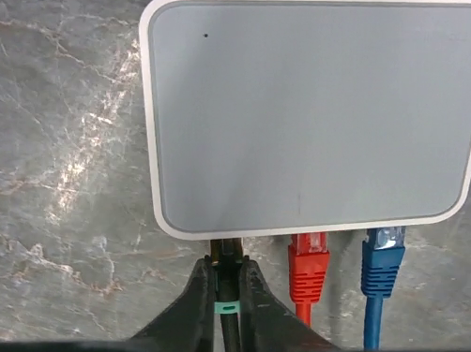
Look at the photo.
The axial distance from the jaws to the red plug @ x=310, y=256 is 0.5 centimetres.
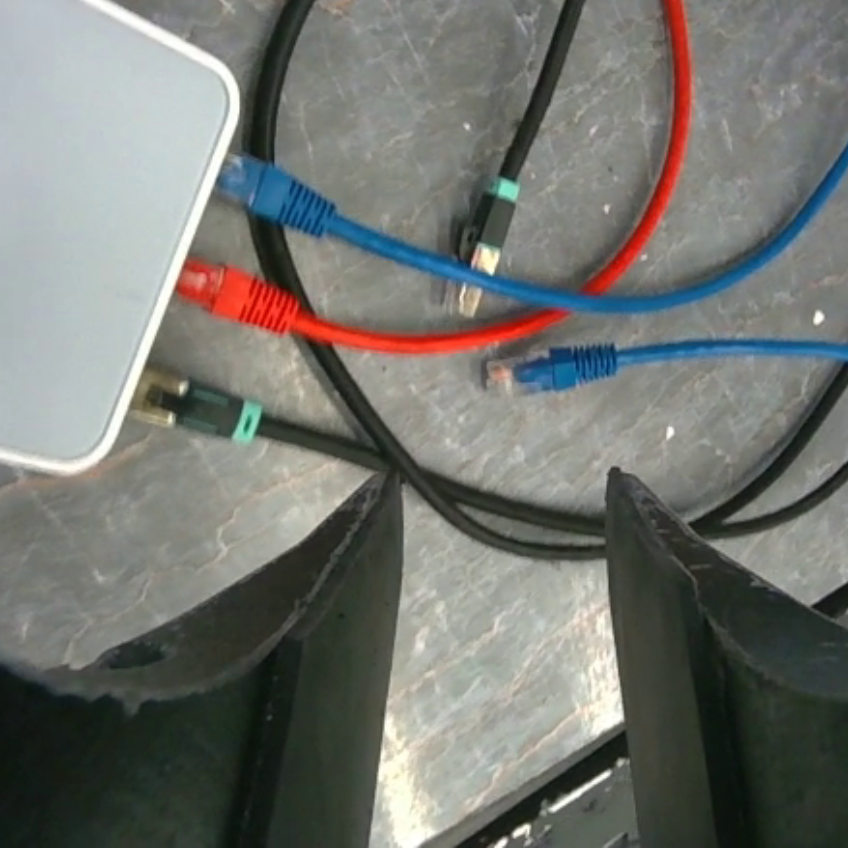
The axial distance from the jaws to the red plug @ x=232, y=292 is 7.4 centimetres.
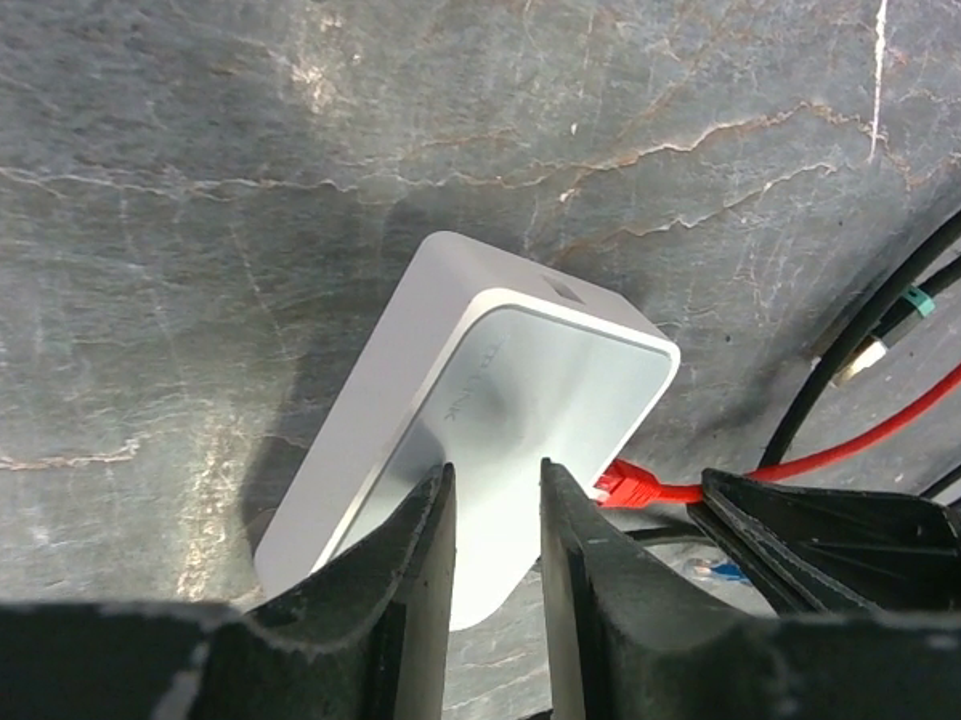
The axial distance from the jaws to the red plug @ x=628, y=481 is 3.1 centimetres.
